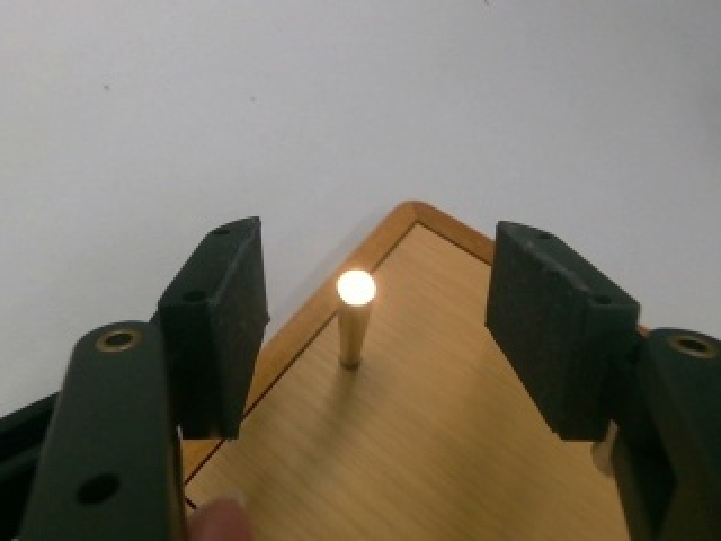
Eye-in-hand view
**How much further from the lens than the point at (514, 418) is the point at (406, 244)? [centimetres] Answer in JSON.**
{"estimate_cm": 3.1}

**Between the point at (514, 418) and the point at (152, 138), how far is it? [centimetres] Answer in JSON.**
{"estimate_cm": 17.5}

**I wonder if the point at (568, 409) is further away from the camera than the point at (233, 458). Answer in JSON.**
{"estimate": false}

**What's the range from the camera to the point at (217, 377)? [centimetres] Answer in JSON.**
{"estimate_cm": 7.9}

